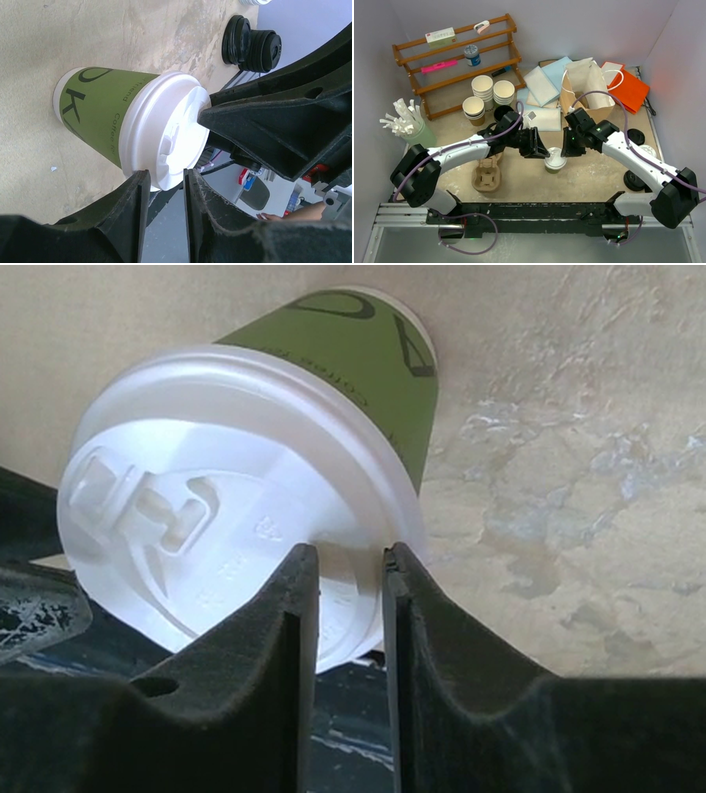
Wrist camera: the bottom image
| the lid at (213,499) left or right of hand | left |
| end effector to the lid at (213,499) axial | 0.8 cm |
